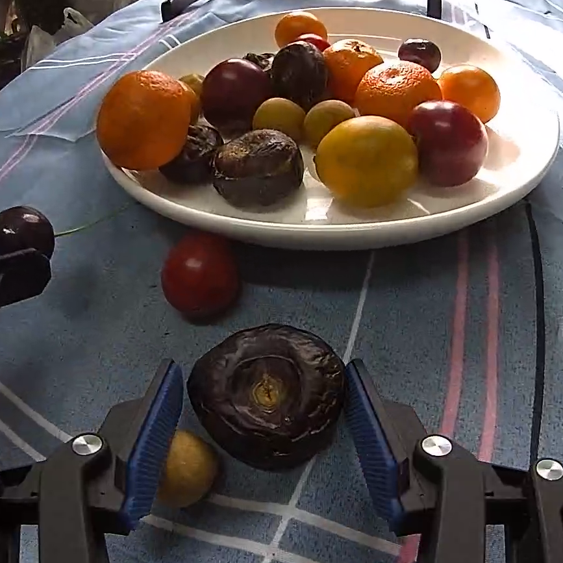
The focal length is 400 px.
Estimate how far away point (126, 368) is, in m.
0.14
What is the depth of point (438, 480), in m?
0.07
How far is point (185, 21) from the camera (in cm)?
40.8
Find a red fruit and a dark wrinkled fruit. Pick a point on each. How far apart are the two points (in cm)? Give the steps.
Red fruit: at (198, 273), depth: about 13.8 cm
Dark wrinkled fruit: at (267, 393), depth: about 10.7 cm
Difference across the image: about 4.1 cm
Depth difference = 13.8 - 10.7 = 3.1 cm
Straight-line distance = sqrt(difference across the image^2 + depth difference^2) = sqrt(4.1^2 + 3.1^2) = 5.1 cm
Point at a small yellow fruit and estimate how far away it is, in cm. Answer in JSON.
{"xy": [191, 469], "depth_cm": 10.2}
